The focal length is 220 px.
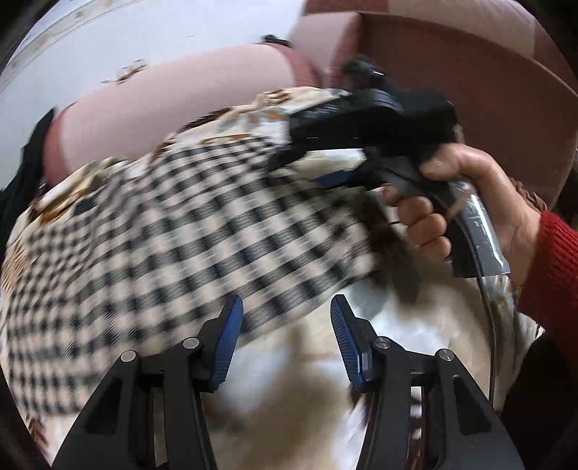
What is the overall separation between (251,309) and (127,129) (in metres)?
0.50

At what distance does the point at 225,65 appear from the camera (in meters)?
0.42

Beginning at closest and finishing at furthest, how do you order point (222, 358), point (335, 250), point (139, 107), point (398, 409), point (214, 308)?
point (398, 409) < point (222, 358) < point (214, 308) < point (335, 250) < point (139, 107)

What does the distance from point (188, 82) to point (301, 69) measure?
0.33m

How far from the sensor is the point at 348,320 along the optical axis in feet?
0.31

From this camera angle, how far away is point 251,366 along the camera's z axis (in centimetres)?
13.0

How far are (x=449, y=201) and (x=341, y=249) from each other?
0.10 metres

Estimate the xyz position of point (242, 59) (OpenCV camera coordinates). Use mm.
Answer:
(-118, -483, 435)

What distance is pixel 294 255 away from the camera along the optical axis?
7.20 inches

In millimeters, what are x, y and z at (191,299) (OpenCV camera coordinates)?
(-74, 44, 157)

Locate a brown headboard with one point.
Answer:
[470, 90]

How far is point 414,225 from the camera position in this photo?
0.464ft

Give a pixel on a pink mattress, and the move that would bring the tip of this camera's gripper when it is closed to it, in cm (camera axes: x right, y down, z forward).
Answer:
(152, 105), offset (-30.9, -34.8, 23.8)

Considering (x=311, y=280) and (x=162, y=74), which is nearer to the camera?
(x=311, y=280)

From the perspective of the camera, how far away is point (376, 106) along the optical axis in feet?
0.37

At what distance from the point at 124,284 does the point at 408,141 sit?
24.7cm

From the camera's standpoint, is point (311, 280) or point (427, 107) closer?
point (427, 107)

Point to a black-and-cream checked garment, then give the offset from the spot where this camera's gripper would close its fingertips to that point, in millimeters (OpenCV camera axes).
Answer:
(173, 231), offset (-102, -44, 53)

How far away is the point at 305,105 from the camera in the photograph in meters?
0.47

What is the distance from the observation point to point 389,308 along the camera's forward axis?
0.16 meters
